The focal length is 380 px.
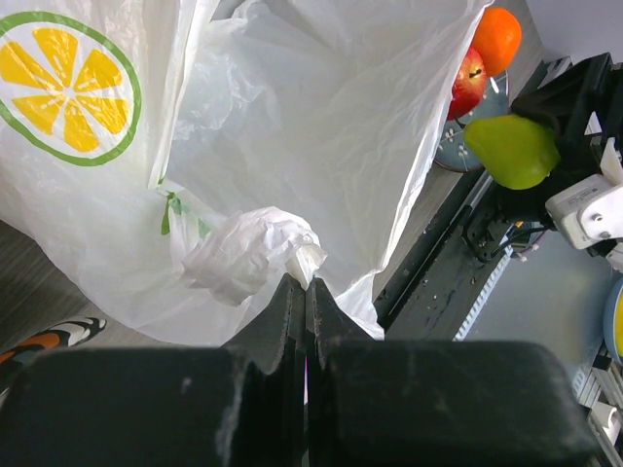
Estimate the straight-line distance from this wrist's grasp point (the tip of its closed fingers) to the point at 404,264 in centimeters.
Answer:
35.4

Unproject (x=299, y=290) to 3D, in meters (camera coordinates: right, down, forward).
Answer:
(-0.004, 0.018, 0.127)

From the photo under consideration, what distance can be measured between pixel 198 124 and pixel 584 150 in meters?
0.303

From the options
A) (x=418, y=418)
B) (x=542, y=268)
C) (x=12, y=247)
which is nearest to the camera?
(x=418, y=418)

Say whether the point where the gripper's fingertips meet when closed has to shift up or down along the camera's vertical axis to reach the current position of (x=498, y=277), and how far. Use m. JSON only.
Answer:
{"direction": "down", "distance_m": 0.045}

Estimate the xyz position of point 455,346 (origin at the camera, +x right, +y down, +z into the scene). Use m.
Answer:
(0.013, 0.010, 0.035)

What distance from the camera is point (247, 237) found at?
0.130 metres

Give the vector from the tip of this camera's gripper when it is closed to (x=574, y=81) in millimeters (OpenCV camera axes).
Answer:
(226, -149, 171)

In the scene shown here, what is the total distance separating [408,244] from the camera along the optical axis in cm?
46.8

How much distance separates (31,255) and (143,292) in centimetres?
13.5

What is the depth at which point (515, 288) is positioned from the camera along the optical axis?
597 millimetres

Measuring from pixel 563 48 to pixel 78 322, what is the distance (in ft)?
2.646

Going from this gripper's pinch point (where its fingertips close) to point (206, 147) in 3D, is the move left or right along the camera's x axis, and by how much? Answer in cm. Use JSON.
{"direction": "left", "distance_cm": 8.0}

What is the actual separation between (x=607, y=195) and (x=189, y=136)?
0.307 m

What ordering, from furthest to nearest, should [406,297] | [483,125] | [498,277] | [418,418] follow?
[498,277] > [406,297] > [483,125] > [418,418]

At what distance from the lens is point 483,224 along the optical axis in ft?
1.758

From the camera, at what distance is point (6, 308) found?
0.262 metres

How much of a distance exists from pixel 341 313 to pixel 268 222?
4.4 centimetres

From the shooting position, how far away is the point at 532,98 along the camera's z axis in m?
0.355

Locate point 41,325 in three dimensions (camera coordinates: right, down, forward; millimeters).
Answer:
(-196, 65, 273)

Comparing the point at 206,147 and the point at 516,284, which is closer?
the point at 206,147

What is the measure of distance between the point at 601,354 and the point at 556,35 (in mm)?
615

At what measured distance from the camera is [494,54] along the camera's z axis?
42.7 centimetres

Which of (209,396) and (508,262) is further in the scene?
(508,262)

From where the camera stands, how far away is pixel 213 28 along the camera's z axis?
30.3 centimetres

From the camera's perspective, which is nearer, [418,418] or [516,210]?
[418,418]

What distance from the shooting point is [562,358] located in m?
0.688
